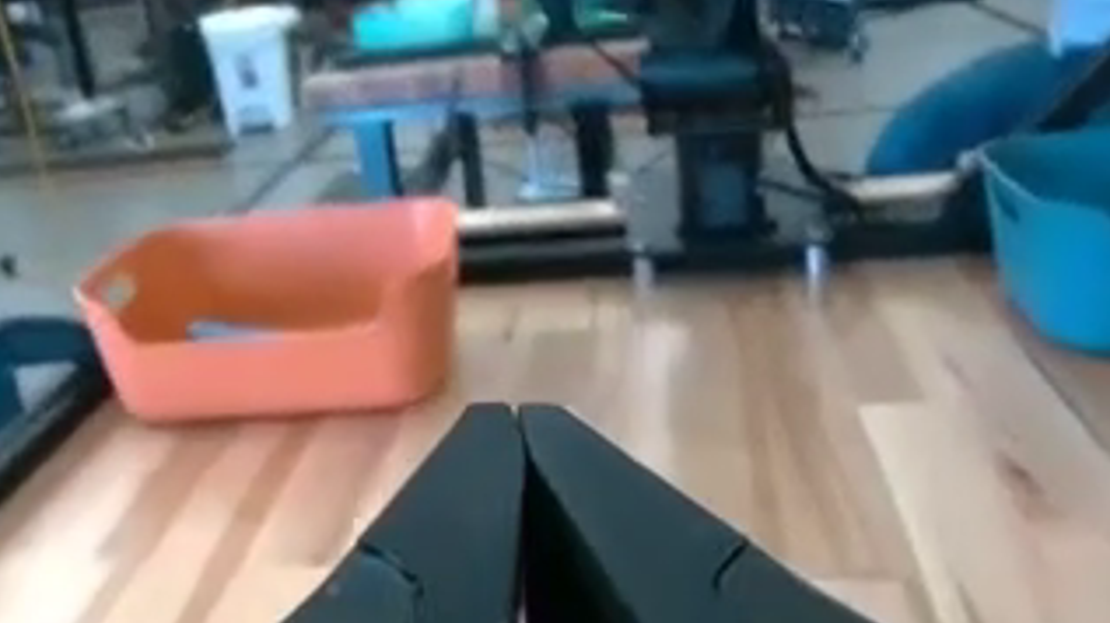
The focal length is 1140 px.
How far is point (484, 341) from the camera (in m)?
0.67
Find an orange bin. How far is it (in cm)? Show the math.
Position in the image: (295, 351)
Opposite edges: (91, 326), (454, 300)
Apparent span = √((454 − 91)² + (326 − 300)²) = 364 px
Actual span ≈ 19.0 cm
Depth = focal length × actual span / apparent span = 1140 × 19.0 / 364 = 59.5 cm
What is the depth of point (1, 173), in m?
5.17
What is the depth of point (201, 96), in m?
4.89
